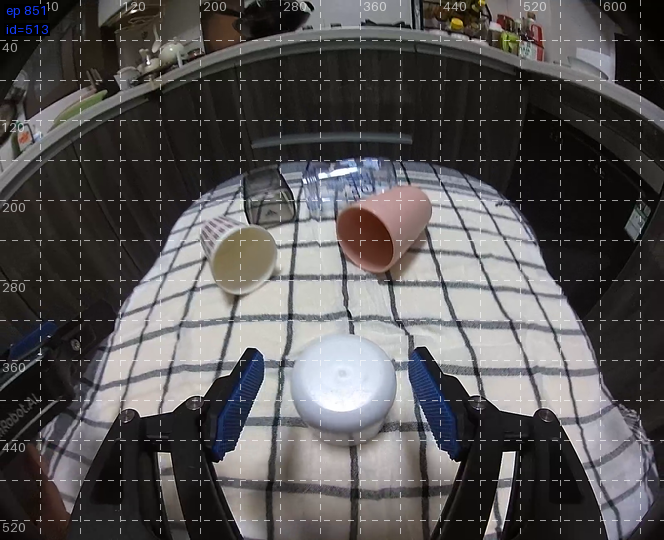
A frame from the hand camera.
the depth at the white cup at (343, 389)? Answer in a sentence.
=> It's about 12.7 centimeters away.
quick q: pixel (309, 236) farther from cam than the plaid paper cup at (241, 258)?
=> Yes
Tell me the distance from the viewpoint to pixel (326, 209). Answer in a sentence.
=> The depth is 34.0 centimeters.
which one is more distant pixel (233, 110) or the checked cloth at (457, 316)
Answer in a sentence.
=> It's pixel (233, 110).
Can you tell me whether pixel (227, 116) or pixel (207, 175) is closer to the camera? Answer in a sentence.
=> Pixel (227, 116) is closer.
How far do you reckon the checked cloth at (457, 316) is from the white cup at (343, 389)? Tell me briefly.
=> 15.4 centimeters or so.
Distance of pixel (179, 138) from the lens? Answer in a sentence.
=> I'd say 78.4 centimeters.
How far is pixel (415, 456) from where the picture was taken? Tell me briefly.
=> Estimated at 14.9 centimeters.
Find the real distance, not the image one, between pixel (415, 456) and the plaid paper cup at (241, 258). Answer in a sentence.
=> That's roughly 23.4 centimeters.
